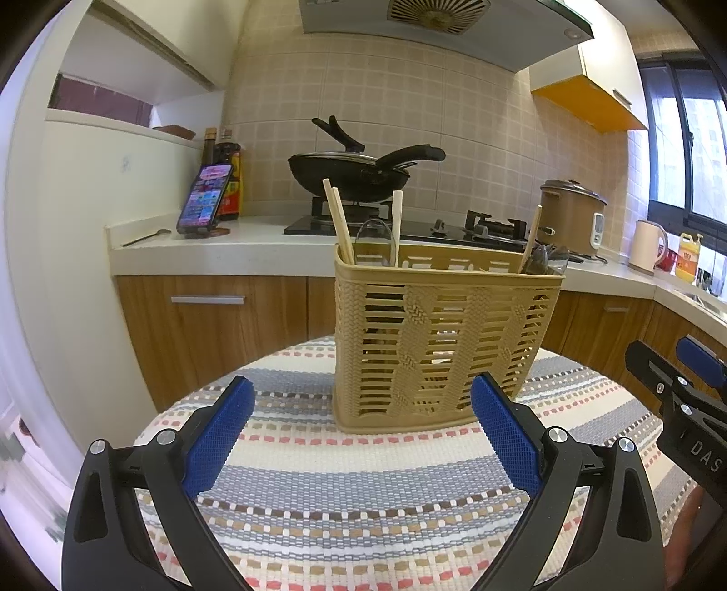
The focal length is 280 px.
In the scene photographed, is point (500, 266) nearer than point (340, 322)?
No

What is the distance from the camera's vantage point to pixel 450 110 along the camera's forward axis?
33.20 inches

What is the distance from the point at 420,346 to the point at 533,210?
1.171 m

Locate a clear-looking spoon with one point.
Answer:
(375, 242)

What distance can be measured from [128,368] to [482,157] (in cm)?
129.8

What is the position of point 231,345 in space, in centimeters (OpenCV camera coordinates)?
(-23.5, 7.8, 46.0)

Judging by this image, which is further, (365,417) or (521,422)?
(365,417)

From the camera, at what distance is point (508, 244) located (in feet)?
1.993

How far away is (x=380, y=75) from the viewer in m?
0.775

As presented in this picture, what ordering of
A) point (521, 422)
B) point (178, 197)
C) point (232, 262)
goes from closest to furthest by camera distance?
point (521, 422) → point (232, 262) → point (178, 197)

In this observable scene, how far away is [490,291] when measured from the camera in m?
0.177

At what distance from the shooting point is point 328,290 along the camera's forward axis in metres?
0.440

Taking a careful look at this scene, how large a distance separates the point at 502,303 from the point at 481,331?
0.085 feet

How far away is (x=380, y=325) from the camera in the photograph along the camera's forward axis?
181 mm

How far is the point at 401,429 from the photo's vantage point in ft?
0.732

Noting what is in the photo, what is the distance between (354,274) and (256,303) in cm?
31.6

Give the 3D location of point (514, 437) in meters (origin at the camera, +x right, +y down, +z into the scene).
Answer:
(0.047, 0.042, 0.070)

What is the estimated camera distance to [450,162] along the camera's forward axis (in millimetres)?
925
